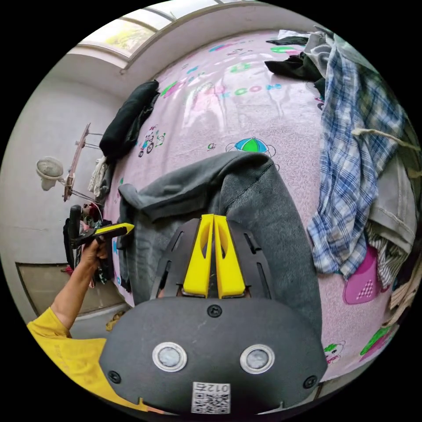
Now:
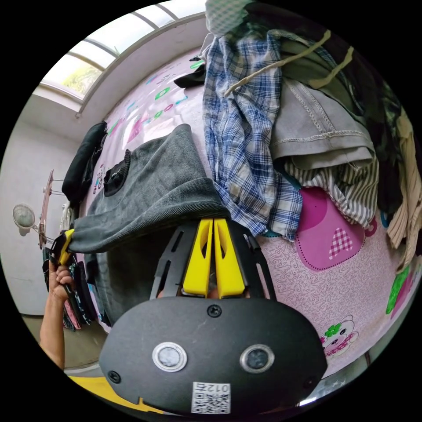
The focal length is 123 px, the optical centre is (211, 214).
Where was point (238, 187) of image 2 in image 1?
[341, 235]
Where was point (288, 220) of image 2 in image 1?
[352, 266]
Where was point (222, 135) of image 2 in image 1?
[339, 172]
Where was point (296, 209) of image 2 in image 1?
[360, 260]
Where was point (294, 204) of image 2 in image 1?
[360, 256]
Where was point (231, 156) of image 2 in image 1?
[346, 204]
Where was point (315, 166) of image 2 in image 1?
[382, 235]
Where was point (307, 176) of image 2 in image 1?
[373, 237]
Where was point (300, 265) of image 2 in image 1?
[340, 297]
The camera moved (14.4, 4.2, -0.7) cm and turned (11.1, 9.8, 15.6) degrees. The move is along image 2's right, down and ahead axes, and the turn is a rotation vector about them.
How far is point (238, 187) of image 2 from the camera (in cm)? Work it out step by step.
In image 1: (341, 235)
Lens distortion: too large to triangulate
Estimated depth ≈ 15.9 cm
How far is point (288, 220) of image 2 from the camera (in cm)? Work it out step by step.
In image 1: (352, 266)
Lens distortion: too large to triangulate
Estimated depth ≈ 15.4 cm
